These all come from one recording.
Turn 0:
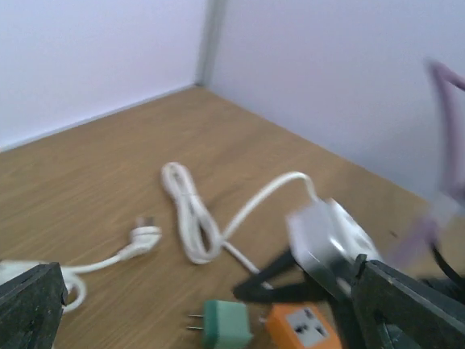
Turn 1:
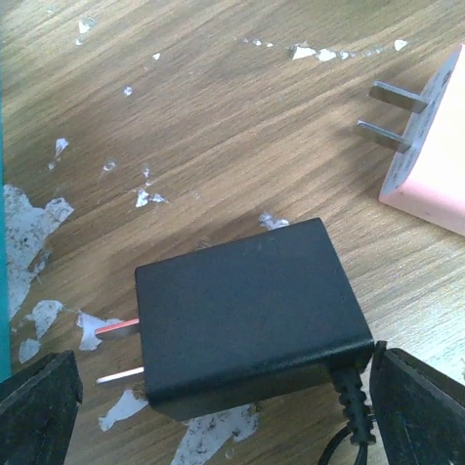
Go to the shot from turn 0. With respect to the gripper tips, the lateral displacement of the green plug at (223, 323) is 1.7 cm right.
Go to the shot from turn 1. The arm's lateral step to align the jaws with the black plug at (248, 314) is 0.5 cm right.
